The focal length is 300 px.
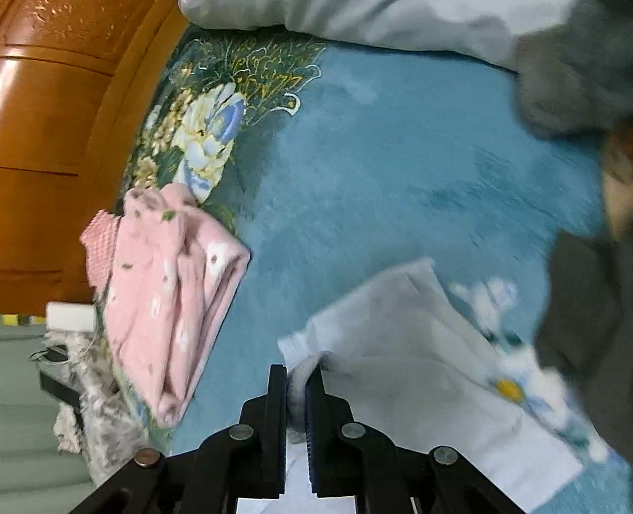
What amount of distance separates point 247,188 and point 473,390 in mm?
298

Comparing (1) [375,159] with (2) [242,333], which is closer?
(1) [375,159]

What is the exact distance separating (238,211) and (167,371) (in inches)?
8.57

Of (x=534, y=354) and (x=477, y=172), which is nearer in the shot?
(x=534, y=354)

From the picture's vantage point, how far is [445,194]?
205 millimetres

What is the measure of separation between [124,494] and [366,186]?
246 millimetres

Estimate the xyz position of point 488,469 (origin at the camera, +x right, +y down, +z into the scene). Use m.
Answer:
(0.121, 0.135, 0.140)

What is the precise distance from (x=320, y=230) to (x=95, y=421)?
665 mm

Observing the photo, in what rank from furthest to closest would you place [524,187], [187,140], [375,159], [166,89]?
[166,89], [187,140], [375,159], [524,187]

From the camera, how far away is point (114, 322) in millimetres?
362

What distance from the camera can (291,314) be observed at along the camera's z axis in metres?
0.277

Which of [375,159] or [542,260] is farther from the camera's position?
[375,159]

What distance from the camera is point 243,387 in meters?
0.305

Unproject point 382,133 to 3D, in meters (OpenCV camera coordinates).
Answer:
(0.057, -0.106, 0.239)

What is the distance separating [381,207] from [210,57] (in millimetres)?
451

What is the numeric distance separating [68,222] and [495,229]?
2.750ft

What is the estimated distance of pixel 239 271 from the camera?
32.0 centimetres

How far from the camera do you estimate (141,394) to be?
35.3cm

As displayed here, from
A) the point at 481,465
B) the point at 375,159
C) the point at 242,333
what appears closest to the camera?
the point at 481,465

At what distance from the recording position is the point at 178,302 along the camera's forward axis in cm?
30.2

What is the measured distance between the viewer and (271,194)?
0.310m

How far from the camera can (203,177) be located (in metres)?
0.398

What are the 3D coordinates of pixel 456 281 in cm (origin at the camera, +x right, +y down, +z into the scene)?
(9.8, 1.4, 19.4)
